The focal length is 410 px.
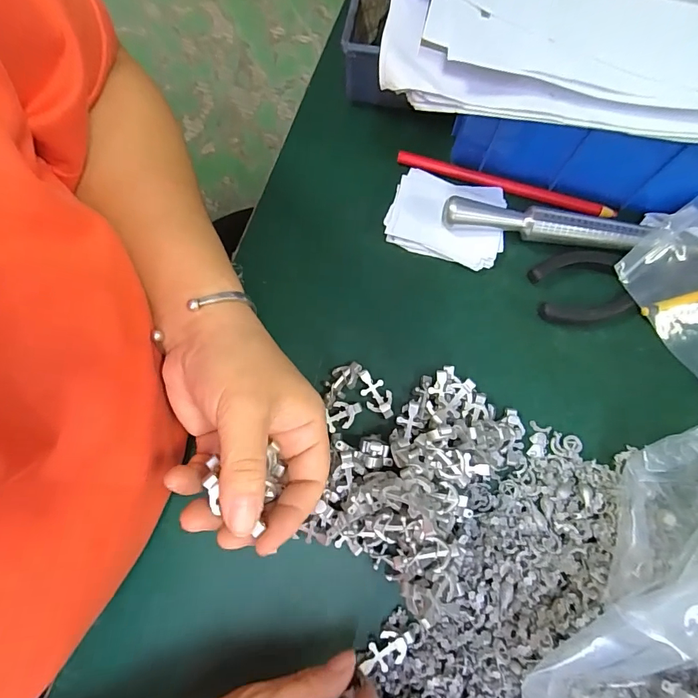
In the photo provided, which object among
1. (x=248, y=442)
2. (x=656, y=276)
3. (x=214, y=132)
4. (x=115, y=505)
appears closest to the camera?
(x=248, y=442)

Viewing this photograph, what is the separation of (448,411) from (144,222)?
20.0 centimetres

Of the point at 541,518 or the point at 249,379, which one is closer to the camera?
the point at 249,379

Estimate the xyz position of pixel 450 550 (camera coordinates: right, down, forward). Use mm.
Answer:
(56, 111, 226)

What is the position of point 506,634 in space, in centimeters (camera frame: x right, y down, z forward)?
(9.1, 16.5, 23.7)

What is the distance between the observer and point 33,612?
0.574 feet

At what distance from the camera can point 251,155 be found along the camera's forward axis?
3.874 ft

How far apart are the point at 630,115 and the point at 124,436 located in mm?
318

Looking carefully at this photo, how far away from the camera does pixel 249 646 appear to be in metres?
0.250

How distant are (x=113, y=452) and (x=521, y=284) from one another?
0.282 metres

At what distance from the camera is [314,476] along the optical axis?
0.210 m

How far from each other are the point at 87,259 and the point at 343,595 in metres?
0.235

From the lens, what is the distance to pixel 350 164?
338mm

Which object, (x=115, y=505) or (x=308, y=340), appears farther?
(x=308, y=340)

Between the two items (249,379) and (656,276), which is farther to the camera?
(656,276)

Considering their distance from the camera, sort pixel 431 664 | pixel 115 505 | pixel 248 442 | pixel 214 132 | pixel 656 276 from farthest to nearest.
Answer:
pixel 214 132
pixel 656 276
pixel 431 664
pixel 115 505
pixel 248 442

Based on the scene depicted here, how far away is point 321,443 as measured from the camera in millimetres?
214

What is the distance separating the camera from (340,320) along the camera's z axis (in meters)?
0.300

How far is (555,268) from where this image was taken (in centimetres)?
29.5

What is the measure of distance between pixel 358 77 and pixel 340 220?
10.4 centimetres

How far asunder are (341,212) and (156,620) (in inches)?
12.09

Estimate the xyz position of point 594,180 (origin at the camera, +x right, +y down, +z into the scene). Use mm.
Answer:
(179, -123, 300)

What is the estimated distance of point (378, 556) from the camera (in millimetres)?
252
